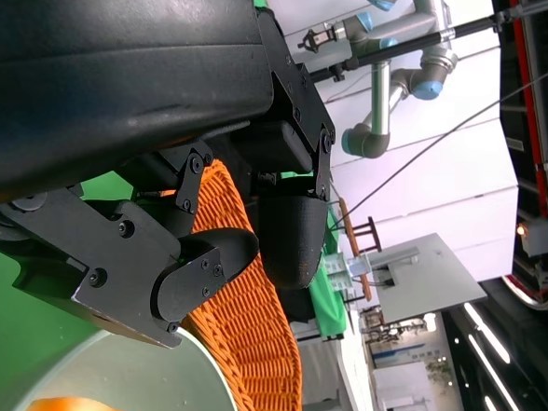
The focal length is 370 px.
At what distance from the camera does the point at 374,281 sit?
1.500 meters

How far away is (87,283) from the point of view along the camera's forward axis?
88 millimetres

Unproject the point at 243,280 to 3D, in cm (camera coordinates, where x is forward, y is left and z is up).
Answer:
(44.1, 3.6, -9.1)

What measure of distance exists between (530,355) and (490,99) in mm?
4048

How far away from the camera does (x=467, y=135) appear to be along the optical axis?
190.0 centimetres

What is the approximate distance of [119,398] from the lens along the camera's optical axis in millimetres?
239

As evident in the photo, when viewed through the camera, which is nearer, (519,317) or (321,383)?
(321,383)

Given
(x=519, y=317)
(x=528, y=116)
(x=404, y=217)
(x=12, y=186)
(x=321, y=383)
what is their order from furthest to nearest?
1. (x=519, y=317)
2. (x=528, y=116)
3. (x=321, y=383)
4. (x=404, y=217)
5. (x=12, y=186)

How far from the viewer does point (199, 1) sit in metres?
0.085

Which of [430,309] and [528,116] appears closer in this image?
[430,309]

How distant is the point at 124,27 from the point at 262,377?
43.9 centimetres

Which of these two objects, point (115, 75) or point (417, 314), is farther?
point (417, 314)

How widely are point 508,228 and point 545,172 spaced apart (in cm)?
216.6

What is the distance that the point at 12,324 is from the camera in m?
0.220

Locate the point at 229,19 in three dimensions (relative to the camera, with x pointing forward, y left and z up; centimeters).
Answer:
(9.4, 1.1, 4.8)

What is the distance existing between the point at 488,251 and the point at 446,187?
537 millimetres

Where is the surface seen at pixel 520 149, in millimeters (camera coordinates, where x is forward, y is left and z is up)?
(4109, -2840, 645)

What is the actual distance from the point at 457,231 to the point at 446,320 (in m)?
3.456

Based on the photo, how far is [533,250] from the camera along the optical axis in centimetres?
392.4

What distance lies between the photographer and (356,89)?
1829mm

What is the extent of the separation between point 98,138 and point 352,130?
154.2cm

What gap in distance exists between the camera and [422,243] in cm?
159.9

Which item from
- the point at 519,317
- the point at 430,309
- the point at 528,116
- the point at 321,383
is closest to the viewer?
the point at 430,309
